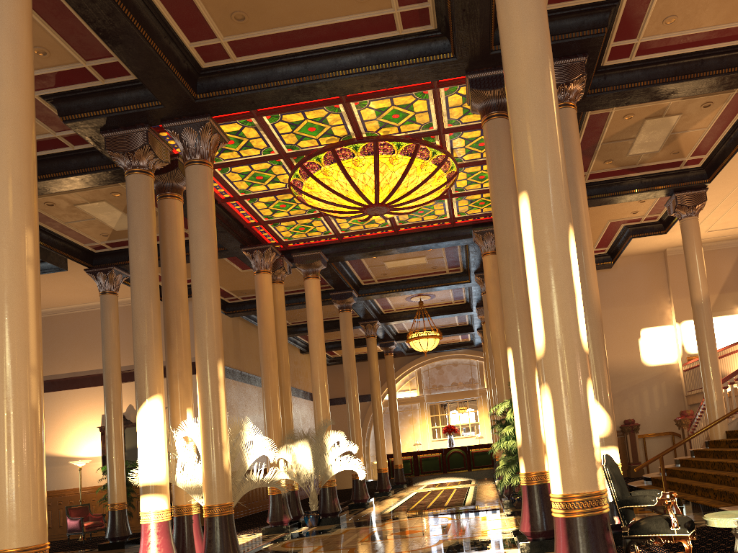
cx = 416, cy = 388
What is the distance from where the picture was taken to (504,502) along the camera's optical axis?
1275cm

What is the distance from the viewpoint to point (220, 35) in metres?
7.06

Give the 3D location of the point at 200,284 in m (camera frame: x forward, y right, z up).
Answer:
(8.01, -2.80, 1.32)

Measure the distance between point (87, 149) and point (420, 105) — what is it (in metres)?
4.87

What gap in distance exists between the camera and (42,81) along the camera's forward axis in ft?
24.8

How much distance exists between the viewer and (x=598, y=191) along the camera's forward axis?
40.5 feet

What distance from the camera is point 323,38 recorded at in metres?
7.32

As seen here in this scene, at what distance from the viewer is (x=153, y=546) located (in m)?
7.72

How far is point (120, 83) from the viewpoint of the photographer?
7.71m

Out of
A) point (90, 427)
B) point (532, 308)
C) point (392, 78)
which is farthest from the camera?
point (90, 427)

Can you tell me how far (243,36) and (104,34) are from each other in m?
1.46

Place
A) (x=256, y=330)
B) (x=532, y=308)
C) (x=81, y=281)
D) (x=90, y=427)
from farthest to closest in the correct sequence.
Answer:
(x=256, y=330) > (x=90, y=427) > (x=81, y=281) > (x=532, y=308)

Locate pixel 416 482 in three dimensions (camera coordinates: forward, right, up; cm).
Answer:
(2543, -3, -382)

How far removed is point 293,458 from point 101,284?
222 inches

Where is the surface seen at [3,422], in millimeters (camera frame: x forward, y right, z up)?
(4425, -2923, -242)

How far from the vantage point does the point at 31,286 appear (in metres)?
4.65

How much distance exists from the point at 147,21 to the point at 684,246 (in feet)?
33.6

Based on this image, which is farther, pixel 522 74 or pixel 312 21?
pixel 312 21

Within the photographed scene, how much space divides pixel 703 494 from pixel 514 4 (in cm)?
758

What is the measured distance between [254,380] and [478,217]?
9.93 meters

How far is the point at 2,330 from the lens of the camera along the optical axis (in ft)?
14.7

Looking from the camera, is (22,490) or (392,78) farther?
(392,78)
